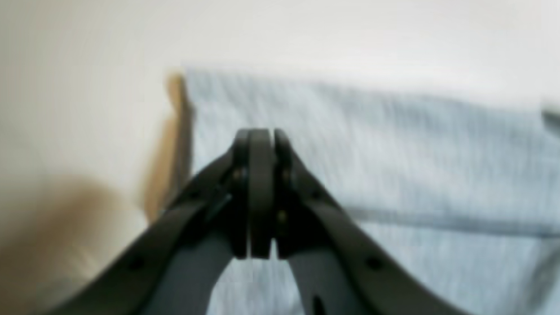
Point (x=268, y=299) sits 0.213 metres from the camera.
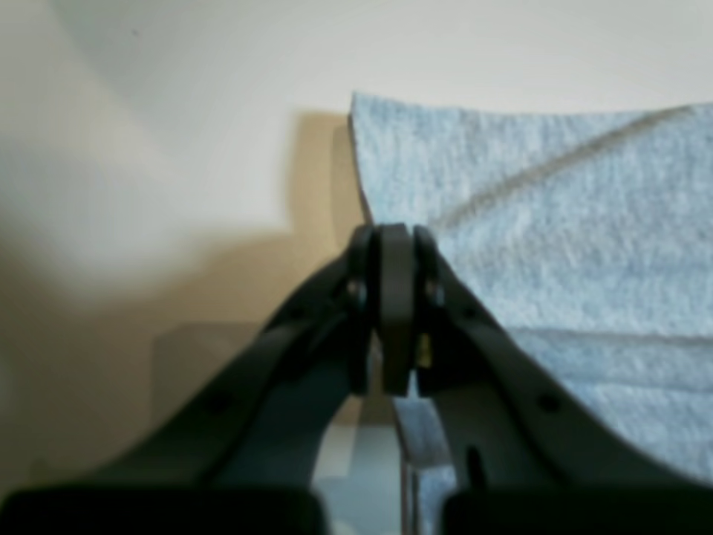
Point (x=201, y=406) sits 0.063 metres from the camera.
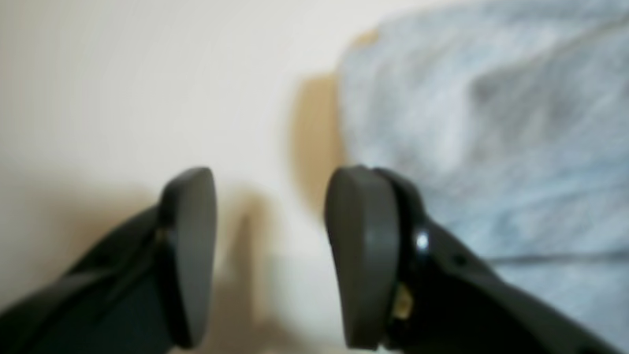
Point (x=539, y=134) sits 0.153 metres from the camera.
